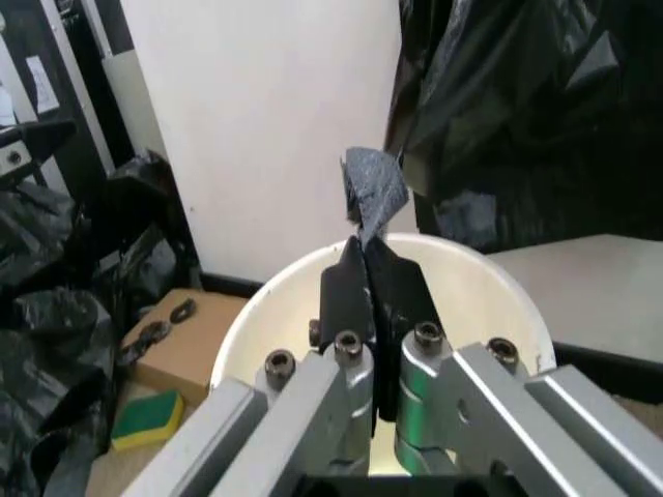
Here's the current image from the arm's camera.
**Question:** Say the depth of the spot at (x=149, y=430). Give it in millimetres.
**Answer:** Approximately 589 mm.

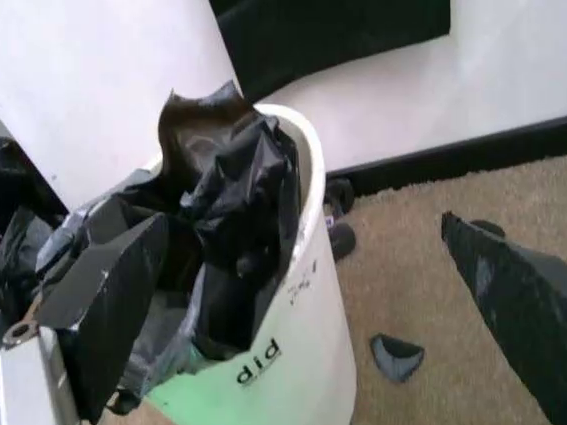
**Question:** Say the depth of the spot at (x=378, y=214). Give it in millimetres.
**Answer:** Approximately 595 mm.

